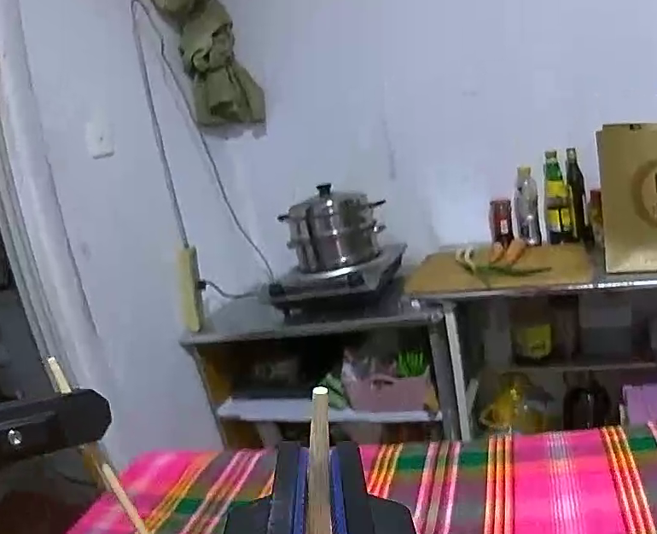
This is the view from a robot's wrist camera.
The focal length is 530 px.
Query: I want to know how far the spot at (468, 516) is from the camera. Round it.
Result: 0.5m
Query: From this vantage point, how far off is the spot at (369, 250)? Round it.
Result: 1.4m
Query: How far from the camera would you say the spot at (626, 358) is? Round it.
Result: 1.3m
Query: Find the distance between the spot at (3, 484) and the camera. Round it.
Result: 2.1m
Query: Could you estimate how far the spot at (622, 130) is from the camera? Round it.
Result: 0.9m
